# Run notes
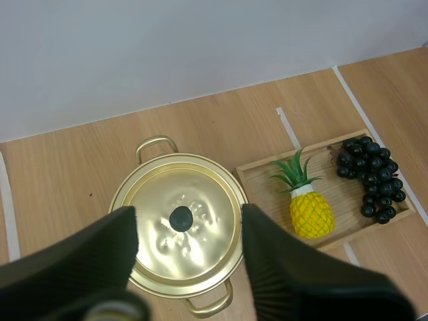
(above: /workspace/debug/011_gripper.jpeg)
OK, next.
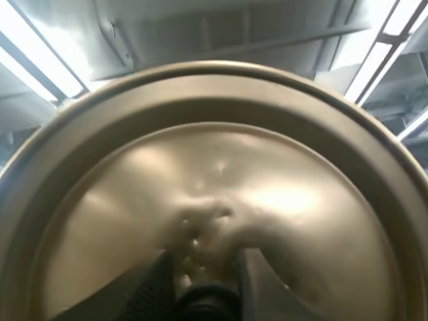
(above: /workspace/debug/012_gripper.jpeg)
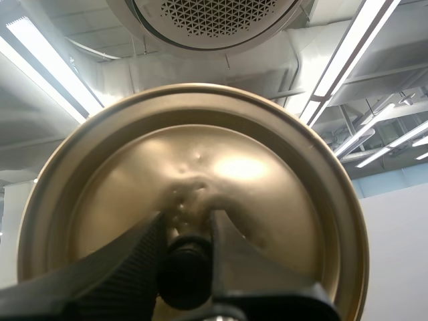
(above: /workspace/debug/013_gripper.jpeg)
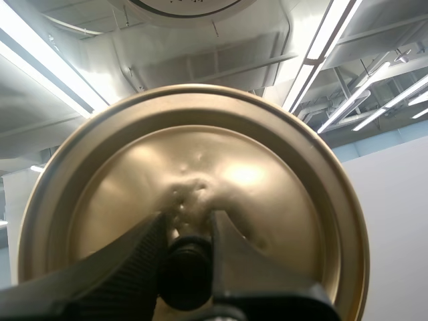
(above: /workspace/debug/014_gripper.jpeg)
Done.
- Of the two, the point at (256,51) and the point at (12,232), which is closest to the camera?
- The point at (256,51)
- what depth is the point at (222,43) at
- About 80.4 inches
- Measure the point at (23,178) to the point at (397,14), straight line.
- About 223.0 inches
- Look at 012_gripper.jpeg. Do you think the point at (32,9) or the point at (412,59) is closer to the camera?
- The point at (32,9)
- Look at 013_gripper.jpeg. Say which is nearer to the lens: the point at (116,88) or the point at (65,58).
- The point at (65,58)
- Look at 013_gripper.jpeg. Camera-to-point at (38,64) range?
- About 53.5 inches
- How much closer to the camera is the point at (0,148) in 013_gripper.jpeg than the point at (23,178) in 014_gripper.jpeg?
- 82.4 inches
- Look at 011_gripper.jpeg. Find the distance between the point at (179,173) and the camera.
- About 13.2 inches
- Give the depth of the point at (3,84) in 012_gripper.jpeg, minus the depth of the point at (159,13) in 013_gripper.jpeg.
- 43.5 inches
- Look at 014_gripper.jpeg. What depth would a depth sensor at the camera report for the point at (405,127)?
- About 232.9 inches
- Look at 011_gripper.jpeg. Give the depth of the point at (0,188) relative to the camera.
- About 14.3 inches
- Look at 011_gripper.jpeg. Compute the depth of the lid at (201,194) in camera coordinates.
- About 12.9 inches
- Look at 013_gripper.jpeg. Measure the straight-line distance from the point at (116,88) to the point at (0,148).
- About 50.0 inches
